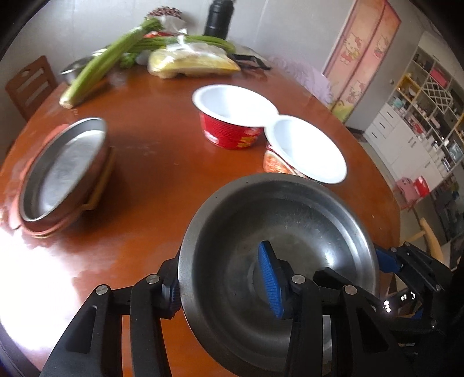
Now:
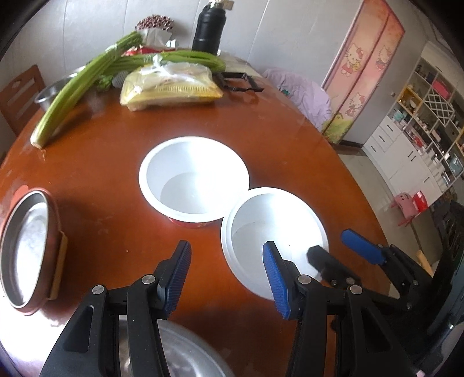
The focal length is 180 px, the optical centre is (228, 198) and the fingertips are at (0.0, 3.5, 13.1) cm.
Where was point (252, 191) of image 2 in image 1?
[282, 116]
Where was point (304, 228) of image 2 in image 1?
[330, 159]
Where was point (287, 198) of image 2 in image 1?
[310, 128]
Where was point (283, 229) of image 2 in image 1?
[310, 158]
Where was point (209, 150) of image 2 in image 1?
[242, 95]
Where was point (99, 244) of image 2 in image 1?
[146, 162]
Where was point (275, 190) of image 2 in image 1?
[299, 120]
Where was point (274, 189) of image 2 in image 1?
[298, 119]
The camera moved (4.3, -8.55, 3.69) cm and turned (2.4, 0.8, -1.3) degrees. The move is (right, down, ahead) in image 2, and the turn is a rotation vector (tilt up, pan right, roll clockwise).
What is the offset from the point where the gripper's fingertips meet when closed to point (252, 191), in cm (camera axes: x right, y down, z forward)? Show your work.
In image 1: (282, 116)
Lens distortion: too large to triangulate
Depth by eye ≈ 17.0 cm
Right of the camera = (x − centre x) × depth ÷ focal length = (252 − 228) × 17.0 ÷ 180 = 2.3 cm
Down from the camera = (y − centre y) × depth ÷ focal length = (191 − 198) × 17.0 ÷ 180 = -0.7 cm
From the fingertips = (right, down, depth) − fingertips = (2.3, -0.7, 17.0) − (0.0, 3.5, 13.1) = (2.3, -4.2, 3.9) cm
Is that point where the fingertips would close? no
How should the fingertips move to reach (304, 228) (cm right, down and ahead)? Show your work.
In image 1: (330, 159)
Lens distortion: too large to triangulate
Depth by eye ≈ 17.4 cm
Right of the camera ≈ 7.9 cm
Down from the camera ≈ 3.1 cm
From the fingertips = (right, down, depth) − fingertips = (7.9, 3.1, 17.4) − (0.0, 3.5, 13.1) = (7.9, -0.4, 4.3) cm
Is that point where the fingertips would close? no
